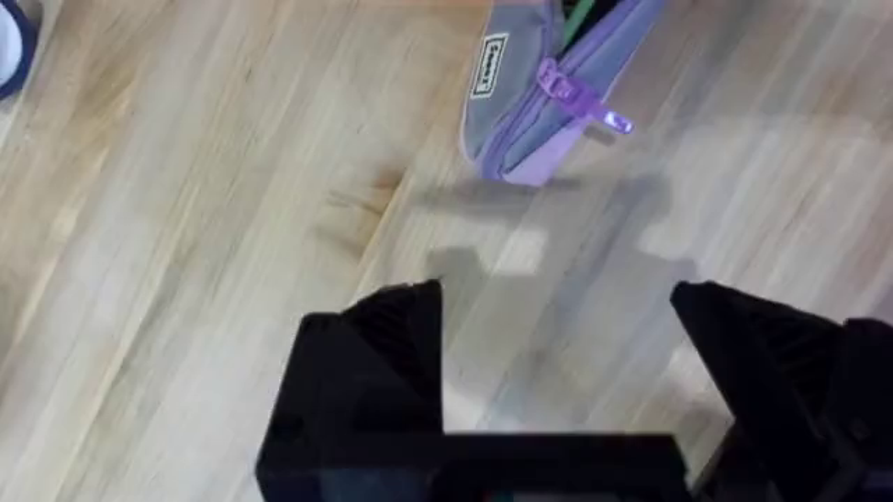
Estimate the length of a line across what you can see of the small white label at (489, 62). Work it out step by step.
Real span: about 3.9 cm
Edge pixels: (480, 97), (497, 34)
Span in the image = sqrt((497 - 480)^2 + (97 - 34)^2) = 65 px
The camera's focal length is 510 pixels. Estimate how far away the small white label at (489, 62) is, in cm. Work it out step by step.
Distance = focal length * real span / span in the image = 510 * 3.9 / 65 = 30.6 cm
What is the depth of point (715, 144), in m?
0.34
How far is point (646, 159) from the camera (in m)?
0.35
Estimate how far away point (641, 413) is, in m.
0.36
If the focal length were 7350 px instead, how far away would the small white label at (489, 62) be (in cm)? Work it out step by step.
Distance = focal length * real span / span in the image = 7350 * 3.9 / 65 = 441.0 cm
